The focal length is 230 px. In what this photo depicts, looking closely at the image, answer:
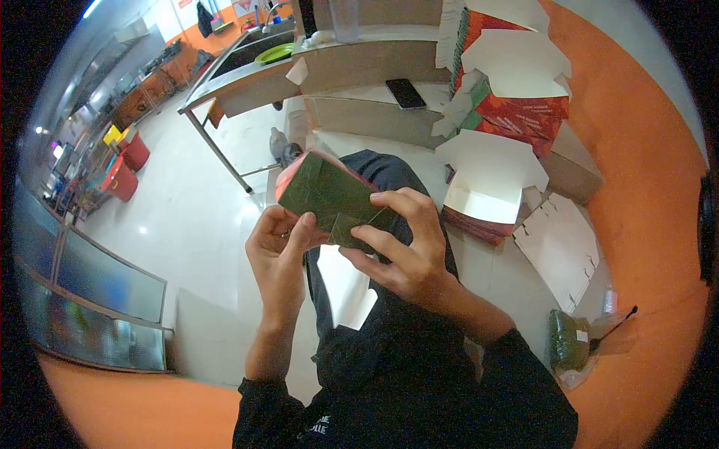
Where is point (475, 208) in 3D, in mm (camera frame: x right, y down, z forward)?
(263, -46, 503)

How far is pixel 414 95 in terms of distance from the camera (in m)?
0.580

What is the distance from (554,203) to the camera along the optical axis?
22.67 inches

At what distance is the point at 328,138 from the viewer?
73.9 cm

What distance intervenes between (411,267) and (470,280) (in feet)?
1.282

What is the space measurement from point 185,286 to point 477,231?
159.4 centimetres

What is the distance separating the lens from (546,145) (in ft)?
1.237

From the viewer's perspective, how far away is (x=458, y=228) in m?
0.543

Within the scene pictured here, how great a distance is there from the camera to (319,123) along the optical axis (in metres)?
0.735

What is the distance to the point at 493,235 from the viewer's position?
501 millimetres

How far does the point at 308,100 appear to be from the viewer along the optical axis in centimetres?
65.0

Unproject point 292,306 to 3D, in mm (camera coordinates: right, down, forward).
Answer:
(-78, 85, 228)

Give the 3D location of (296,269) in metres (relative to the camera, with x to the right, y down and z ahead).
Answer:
(-0.067, 0.041, 0.216)

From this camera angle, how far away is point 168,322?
37.76 inches
